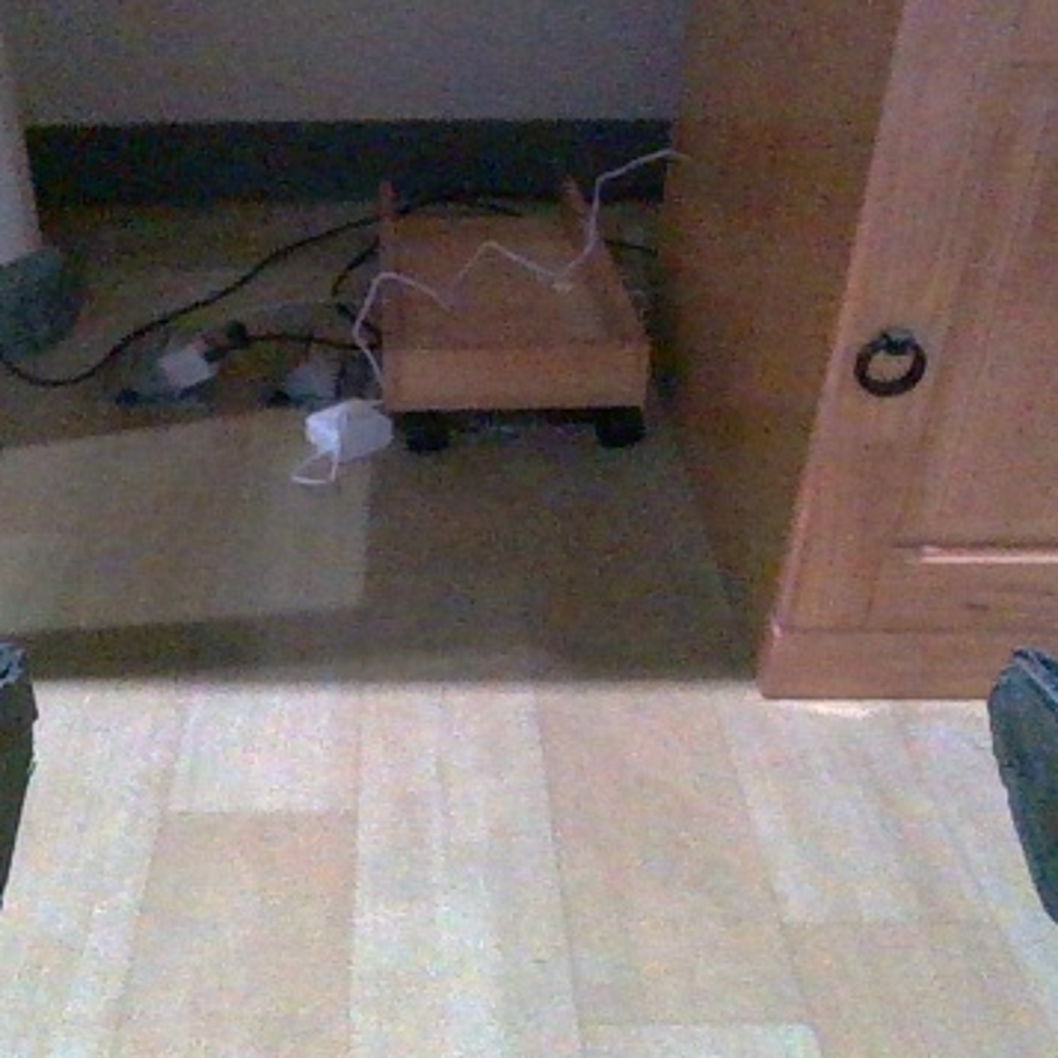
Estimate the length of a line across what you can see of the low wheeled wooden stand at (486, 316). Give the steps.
Real size ≈ 25.6 cm
Endpoints: (380, 320), (632, 312)
Apparent size = sqrt((632 - 380)^2 + (320 - 312)^2) = 252 px
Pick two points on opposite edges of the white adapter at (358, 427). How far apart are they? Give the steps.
Real size ≈ 8.1 cm
Endpoints: (309, 444), (387, 418)
Apparent size = sqrt((387 - 309)^2 + (444 - 418)^2) = 82 px
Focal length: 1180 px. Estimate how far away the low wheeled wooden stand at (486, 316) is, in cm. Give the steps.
Distance = focal length * real size / apparent size = 1180 * 25.6 / 252 = 119.9 cm
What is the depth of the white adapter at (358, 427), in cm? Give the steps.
Distance = focal length * real size / apparent size = 1180 * 8.1 / 82 = 116.6 cm
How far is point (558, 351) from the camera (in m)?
1.111
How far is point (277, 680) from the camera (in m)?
0.890
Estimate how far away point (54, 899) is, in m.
0.721
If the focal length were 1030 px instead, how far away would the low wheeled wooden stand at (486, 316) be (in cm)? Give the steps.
Distance = focal length * real size / apparent size = 1030 * 25.6 / 252 = 104.6 cm
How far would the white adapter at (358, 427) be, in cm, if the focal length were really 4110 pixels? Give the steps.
Distance = focal length * real size / apparent size = 4110 * 8.1 / 82 = 406.0 cm
